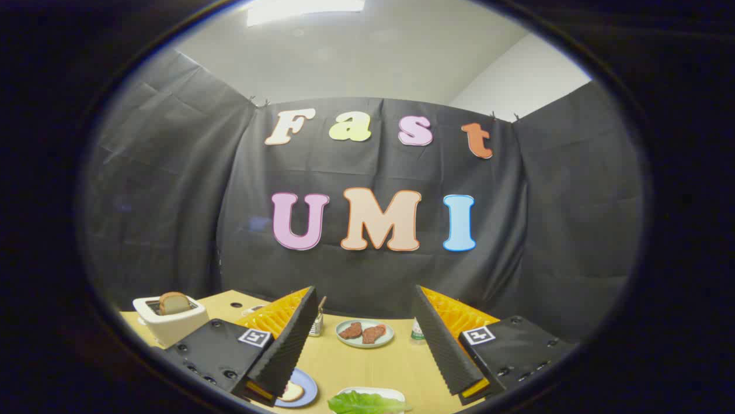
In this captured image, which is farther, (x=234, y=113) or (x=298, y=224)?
(x=234, y=113)

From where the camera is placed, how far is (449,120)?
1070mm

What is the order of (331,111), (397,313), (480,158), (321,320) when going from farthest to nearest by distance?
1. (331,111)
2. (480,158)
3. (397,313)
4. (321,320)

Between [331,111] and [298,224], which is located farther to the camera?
[331,111]

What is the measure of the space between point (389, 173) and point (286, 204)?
21.60 inches

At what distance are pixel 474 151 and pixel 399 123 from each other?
1.653 ft

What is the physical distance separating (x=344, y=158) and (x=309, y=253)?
1.914 ft

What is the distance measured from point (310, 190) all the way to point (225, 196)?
1.890ft

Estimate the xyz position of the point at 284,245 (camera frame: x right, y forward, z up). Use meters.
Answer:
(-0.410, 0.864, -0.215)

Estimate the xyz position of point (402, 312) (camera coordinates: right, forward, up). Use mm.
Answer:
(170, 783, -583)

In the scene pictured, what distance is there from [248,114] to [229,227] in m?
1.03

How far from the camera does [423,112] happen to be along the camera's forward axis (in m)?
1.08

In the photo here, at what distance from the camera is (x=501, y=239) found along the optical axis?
2.758 feet

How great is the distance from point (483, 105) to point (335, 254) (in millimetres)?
2115

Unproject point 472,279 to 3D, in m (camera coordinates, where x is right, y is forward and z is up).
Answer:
(0.535, 0.800, -0.417)

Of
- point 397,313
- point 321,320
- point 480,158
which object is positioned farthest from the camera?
point 480,158

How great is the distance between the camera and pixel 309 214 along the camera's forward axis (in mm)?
900

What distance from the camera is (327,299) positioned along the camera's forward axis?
2.634 ft

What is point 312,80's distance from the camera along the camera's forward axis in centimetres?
162.1

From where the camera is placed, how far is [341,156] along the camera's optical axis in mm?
987

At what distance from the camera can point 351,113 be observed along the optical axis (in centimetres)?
107.5

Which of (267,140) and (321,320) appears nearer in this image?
(321,320)

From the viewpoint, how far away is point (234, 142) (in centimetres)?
101.8
